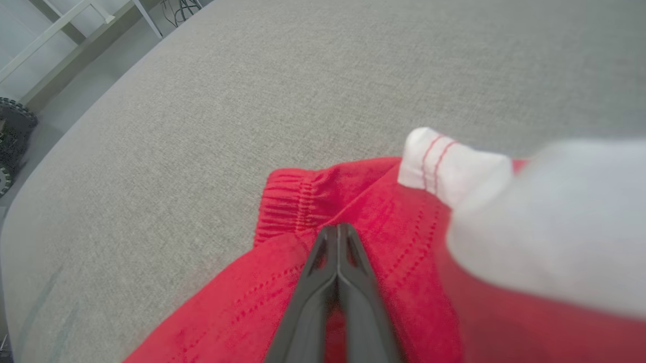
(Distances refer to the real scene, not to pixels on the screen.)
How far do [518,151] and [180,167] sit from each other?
190mm

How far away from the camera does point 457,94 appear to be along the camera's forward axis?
0.130 metres

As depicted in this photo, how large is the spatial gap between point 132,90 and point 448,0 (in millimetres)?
324

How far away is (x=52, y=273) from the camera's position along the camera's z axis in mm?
192

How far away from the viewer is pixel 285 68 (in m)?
0.208

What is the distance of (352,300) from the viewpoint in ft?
0.224

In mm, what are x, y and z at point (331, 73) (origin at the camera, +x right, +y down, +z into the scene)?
(5, -67, 181)

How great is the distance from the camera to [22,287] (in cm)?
20.5

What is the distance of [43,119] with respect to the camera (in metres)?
1.461

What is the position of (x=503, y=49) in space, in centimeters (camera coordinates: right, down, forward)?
(8.8, -6.5, 13.7)

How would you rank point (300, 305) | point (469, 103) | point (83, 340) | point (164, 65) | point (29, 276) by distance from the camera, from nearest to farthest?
point (300, 305) < point (469, 103) < point (83, 340) < point (29, 276) < point (164, 65)

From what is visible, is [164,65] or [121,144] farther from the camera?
[164,65]

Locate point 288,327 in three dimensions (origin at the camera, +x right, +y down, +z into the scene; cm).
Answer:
(-0.8, 3.4, 6.2)

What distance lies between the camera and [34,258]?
218 mm

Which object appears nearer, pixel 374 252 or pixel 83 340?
pixel 374 252

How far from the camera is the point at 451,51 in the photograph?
150mm

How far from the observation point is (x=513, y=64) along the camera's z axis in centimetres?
12.9

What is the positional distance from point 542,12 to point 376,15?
0.332 feet

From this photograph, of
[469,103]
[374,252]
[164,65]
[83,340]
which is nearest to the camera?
[374,252]

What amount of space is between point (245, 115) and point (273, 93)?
0.024 meters

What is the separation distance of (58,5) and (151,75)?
1.876 m

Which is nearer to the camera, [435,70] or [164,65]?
[435,70]

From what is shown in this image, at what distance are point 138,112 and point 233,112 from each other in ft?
0.458
